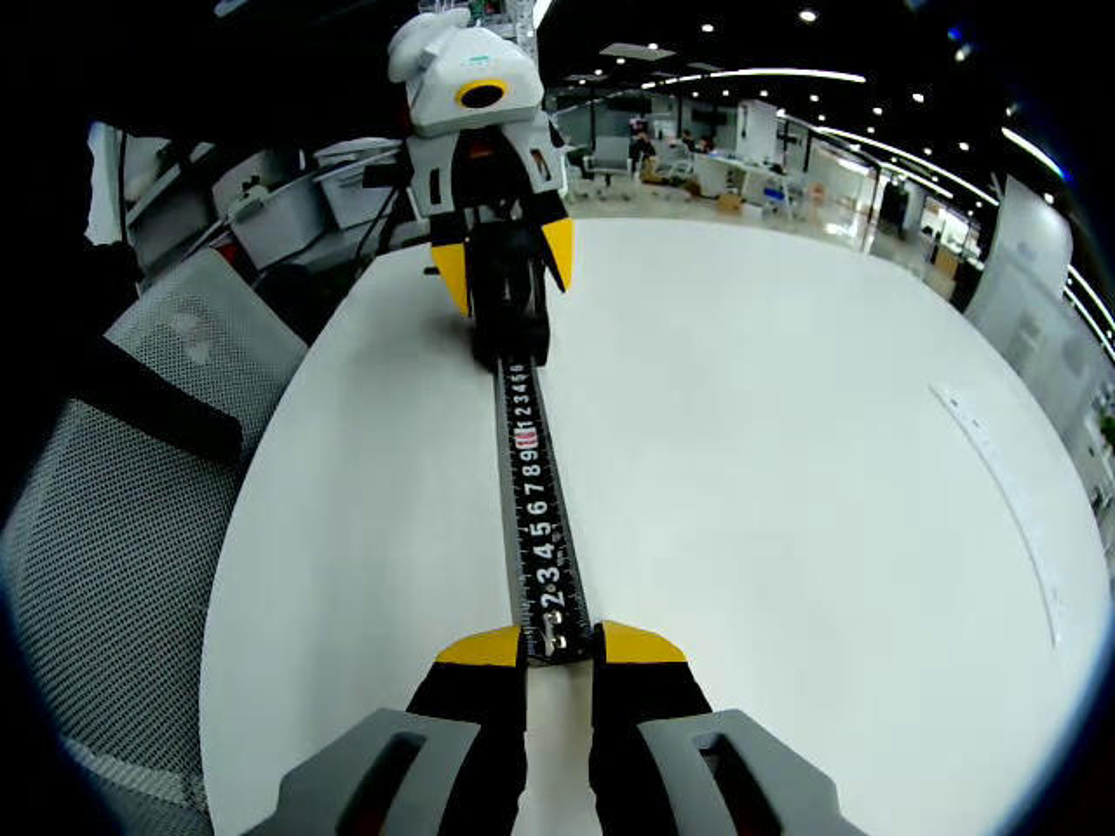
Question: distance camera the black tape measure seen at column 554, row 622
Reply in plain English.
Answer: Along the camera's viewing axis, the black tape measure seen at column 554, row 622 is 5 in out.

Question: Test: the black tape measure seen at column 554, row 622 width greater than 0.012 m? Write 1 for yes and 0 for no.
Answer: 1

